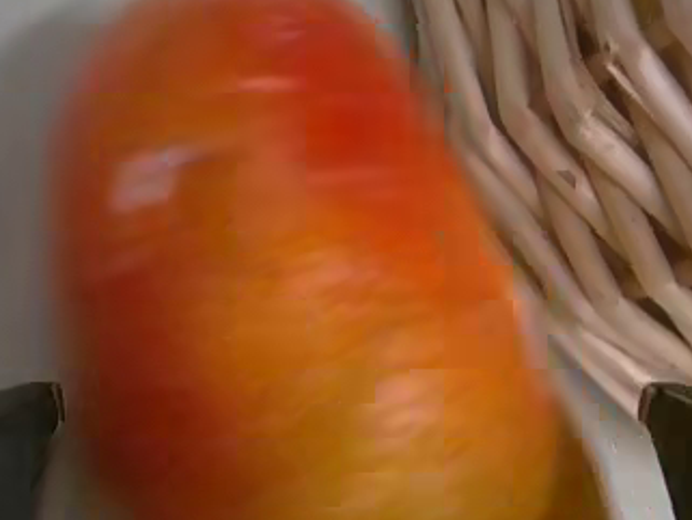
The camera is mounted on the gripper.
Operator: Checking: how far is the spot at <274, 443> from my camera right now? Use inches. Format: JSON
Robot: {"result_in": 2.9}
Operator: The spot at <277, 59> is how far from the camera? Use inches. Format: JSON
Robot: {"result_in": 3.2}
Operator: When you look at this picture and think about how far things are from the camera, which would you say is nearer, the spot at <673, 124> or the spot at <91, 214>? Format: JSON
Robot: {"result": "spot at <91, 214>"}
Operator: What's the depth to the spot at <486, 67>? Use inches. Format: JSON
Robot: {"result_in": 5.4}
Operator: What's the camera depth reading for the spot at <600, 294>? Use inches. Format: JSON
Robot: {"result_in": 5.4}
Operator: Estimate how far the spot at <486, 67> lies from the spot at <22, 393> in the physical scene. Use inches. Format: JSON
Robot: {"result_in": 3.5}
Operator: Estimate the true distance between the spot at <274, 443> and the spot at <600, 294>. Use inches. Format: JSON
Robot: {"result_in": 3.1}
